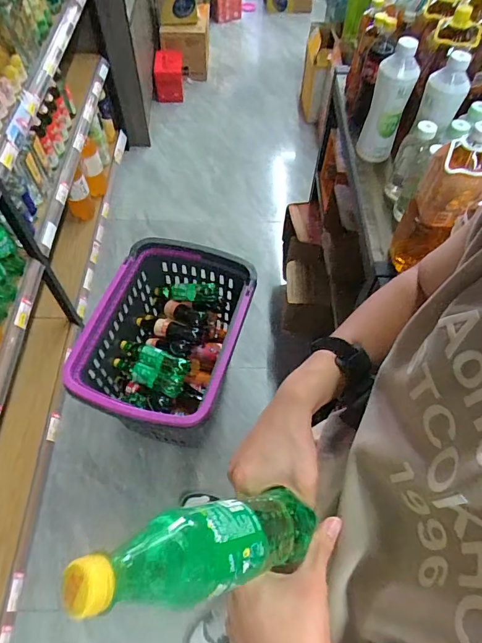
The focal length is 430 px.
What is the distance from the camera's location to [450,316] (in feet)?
1.009

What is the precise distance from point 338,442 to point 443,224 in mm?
477

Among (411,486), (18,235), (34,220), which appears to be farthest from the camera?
(34,220)

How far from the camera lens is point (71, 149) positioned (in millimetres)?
1664

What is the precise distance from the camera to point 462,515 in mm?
287

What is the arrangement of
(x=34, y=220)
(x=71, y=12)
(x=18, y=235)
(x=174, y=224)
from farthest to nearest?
(x=174, y=224), (x=71, y=12), (x=34, y=220), (x=18, y=235)

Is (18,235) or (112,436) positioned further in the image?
(112,436)

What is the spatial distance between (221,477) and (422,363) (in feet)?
4.186

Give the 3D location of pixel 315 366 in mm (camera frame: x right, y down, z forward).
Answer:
(80, 49, 462)

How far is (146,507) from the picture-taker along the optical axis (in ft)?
4.571

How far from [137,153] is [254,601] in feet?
8.315

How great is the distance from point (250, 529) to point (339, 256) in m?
1.002

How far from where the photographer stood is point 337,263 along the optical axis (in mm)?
1238

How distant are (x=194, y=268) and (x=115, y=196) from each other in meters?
0.933

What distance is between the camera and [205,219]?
2285mm

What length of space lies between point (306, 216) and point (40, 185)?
99.7 cm

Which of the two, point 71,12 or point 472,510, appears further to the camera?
point 71,12

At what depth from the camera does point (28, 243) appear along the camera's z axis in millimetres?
1328

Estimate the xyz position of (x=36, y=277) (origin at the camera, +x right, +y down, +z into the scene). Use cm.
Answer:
(-63.7, -13.8, 134.1)

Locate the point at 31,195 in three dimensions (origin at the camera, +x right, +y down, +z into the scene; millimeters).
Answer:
(-677, -407, 1393)

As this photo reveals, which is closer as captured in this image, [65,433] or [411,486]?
[411,486]

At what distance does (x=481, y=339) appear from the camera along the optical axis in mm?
281

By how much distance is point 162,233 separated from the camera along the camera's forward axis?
2.324 meters
